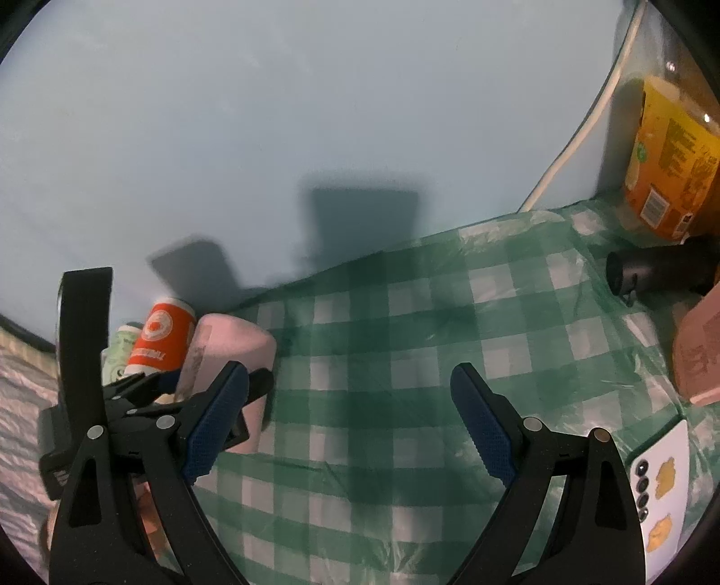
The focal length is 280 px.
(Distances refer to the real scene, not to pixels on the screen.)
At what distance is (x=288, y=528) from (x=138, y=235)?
0.910ft

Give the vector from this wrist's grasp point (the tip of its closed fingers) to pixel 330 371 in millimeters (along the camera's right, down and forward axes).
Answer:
(-16, 27, 87)

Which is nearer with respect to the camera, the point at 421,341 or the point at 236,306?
the point at 421,341

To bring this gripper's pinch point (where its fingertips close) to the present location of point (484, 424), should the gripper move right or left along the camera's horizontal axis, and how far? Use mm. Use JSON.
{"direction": "right", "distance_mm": 43}

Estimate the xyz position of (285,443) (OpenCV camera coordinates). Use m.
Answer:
(-0.053, 0.123, 0.200)

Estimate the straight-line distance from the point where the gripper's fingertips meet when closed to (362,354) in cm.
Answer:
8.5

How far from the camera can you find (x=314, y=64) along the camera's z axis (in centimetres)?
10.7

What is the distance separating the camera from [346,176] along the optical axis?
176mm

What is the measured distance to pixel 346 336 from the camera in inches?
8.88

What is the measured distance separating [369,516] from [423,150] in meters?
0.254

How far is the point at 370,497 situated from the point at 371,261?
0.194 meters

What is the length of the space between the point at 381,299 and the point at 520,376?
0.126 m

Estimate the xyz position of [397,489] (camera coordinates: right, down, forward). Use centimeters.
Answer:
(3.2, 13.5, 15.4)

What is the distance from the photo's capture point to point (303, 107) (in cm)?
12.9

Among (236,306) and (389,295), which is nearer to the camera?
(389,295)

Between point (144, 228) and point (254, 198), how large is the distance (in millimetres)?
106

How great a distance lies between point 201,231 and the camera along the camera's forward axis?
0.201m

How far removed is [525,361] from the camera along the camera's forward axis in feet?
0.526

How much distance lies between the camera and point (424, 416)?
173mm

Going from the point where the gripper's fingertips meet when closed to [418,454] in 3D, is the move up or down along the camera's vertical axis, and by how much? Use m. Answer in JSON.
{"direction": "down", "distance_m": 0.073}

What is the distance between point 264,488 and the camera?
0.606 feet

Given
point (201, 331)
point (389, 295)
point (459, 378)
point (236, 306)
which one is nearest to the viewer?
point (459, 378)

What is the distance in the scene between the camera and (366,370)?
20.6cm

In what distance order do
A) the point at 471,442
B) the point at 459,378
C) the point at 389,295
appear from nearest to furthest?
the point at 459,378, the point at 471,442, the point at 389,295

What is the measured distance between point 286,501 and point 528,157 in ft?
1.080

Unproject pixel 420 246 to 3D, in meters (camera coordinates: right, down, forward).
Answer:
(0.060, -0.039, 0.232)
